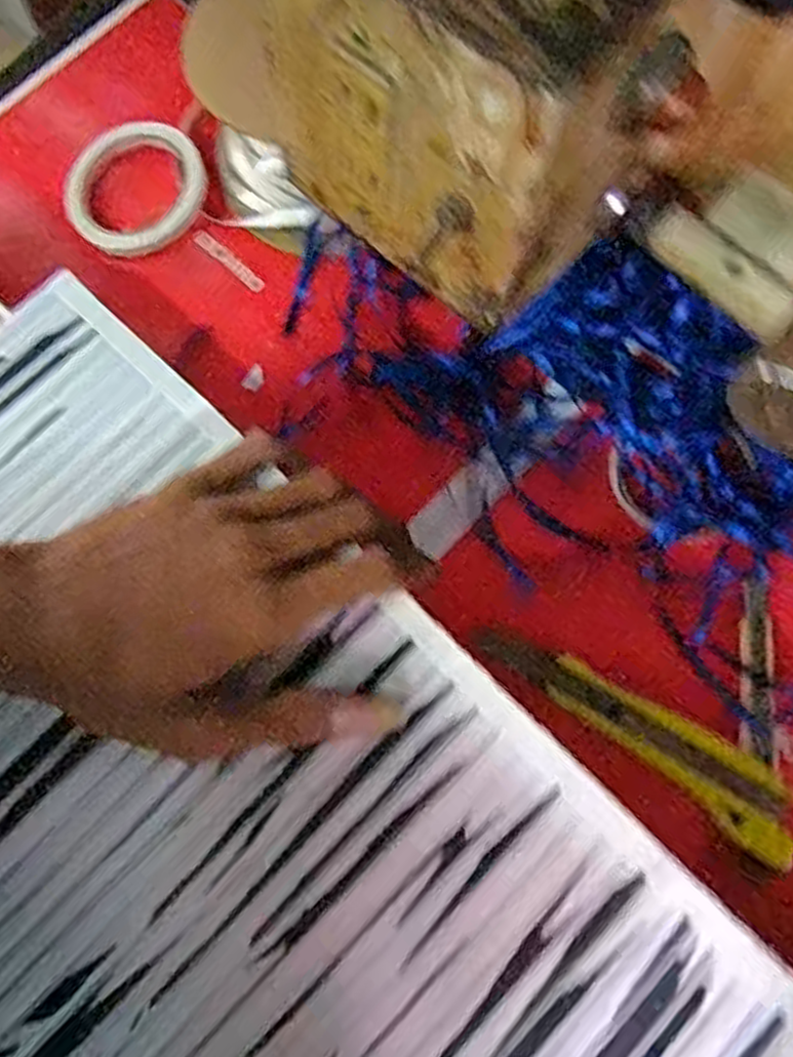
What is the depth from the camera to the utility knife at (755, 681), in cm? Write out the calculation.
Edges: (755, 575), (758, 757)
Actual size across the line of sight: about 9.8 cm
Size in pixels = sqrt((758 - 755)^2 + (757 - 575)^2) = 182 px
Focal length: about 790 px
Depth = focal length * actual size / size in pixels = 790 * 9.8 / 182 = 42.5 cm
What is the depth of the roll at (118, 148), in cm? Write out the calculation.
Edges: (62, 189), (208, 189)
Actual size across the line of sight: about 10.4 cm
Size in pixels = 208 - 62 = 146 px
Depth = focal length * actual size / size in pixels = 790 * 10.4 / 146 = 56.3 cm
